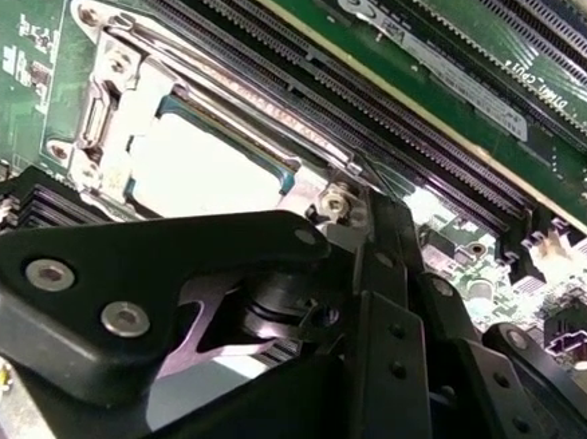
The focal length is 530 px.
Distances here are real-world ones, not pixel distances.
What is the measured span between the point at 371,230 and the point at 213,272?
0.050 meters

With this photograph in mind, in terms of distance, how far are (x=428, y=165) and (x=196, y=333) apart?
77mm

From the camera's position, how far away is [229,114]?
15.1 cm

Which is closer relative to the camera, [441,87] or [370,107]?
[441,87]

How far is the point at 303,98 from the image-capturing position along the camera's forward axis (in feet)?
0.463

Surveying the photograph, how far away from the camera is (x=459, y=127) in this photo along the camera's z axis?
101 mm

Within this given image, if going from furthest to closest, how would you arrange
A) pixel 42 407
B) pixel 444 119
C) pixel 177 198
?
pixel 177 198 → pixel 444 119 → pixel 42 407

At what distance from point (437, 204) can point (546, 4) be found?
0.065 metres

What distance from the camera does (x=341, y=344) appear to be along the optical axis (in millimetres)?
93

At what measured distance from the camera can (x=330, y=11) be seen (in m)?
0.100

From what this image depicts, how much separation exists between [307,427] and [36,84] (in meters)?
0.145

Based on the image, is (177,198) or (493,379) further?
(177,198)

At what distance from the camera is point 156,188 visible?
175 millimetres

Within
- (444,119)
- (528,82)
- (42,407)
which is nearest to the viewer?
(42,407)

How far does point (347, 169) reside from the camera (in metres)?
0.153

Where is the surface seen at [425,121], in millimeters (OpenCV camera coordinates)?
(33, -25, 132)

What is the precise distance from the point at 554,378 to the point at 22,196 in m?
0.176

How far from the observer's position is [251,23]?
0.427 ft

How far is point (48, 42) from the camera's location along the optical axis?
159mm

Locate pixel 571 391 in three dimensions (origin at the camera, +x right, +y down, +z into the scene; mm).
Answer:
(58, 36, 104)

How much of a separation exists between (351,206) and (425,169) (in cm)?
2.7

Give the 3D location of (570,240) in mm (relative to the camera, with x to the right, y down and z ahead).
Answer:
(69, 5, 126)

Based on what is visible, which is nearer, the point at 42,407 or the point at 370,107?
the point at 42,407
